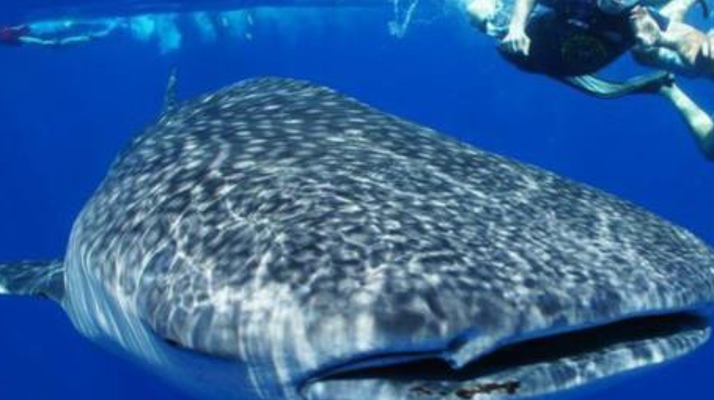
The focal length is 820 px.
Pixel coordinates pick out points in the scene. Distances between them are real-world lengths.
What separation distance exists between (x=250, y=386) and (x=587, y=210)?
180 cm

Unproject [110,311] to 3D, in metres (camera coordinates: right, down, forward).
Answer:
(-1.03, 0.47, 3.59)

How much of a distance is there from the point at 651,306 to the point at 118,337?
7.56 ft

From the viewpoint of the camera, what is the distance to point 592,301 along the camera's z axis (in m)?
2.63

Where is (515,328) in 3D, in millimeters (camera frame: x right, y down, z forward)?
(481, 392, 2452)

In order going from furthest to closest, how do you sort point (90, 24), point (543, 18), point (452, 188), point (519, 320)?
point (90, 24)
point (543, 18)
point (452, 188)
point (519, 320)

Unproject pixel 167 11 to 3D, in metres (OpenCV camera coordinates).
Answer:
(-5.99, -5.97, 27.60)

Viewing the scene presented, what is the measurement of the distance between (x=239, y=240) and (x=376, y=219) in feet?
1.61

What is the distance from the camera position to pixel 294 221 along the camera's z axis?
2.98m

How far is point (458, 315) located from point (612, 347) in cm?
73

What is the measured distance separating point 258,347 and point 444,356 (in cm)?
57

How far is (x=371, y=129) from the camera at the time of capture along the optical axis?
4.47 metres

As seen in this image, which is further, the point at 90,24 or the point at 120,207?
the point at 90,24

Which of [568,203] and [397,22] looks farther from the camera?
[397,22]

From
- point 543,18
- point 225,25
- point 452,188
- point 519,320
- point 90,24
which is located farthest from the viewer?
point 225,25

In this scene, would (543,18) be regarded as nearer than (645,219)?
No

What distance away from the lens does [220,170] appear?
365 cm

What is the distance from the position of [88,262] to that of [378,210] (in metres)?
1.42

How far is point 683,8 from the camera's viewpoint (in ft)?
40.8

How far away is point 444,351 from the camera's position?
8.10 ft

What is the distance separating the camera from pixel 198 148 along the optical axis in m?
4.15

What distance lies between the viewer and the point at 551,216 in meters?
3.45

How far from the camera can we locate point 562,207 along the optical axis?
3.65 m
